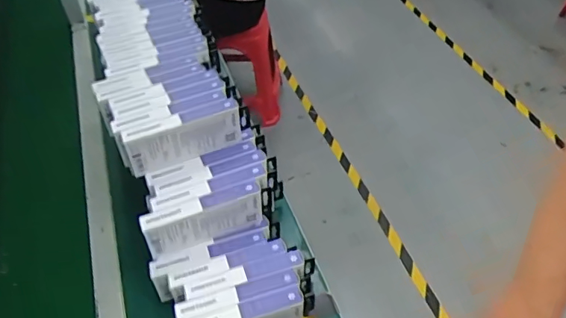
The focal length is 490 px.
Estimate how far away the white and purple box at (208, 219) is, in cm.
71.8
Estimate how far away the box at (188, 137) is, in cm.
73.4
